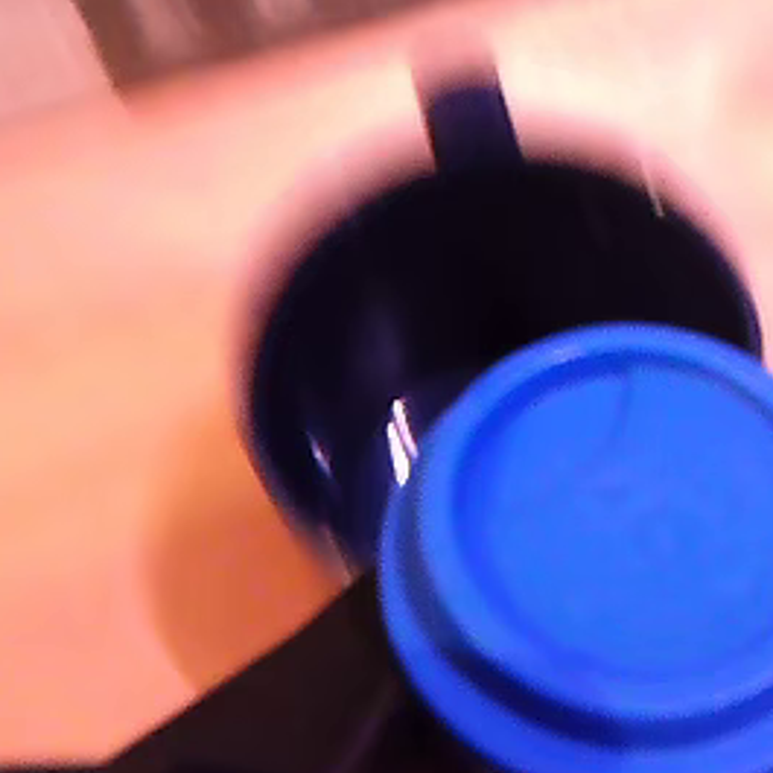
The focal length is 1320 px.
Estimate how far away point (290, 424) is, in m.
0.234
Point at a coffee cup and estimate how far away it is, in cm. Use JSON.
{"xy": [368, 354], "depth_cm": 26.3}
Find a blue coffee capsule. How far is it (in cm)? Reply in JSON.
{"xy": [634, 561], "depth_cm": 8.2}
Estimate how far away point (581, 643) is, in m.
0.079
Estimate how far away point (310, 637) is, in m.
0.098
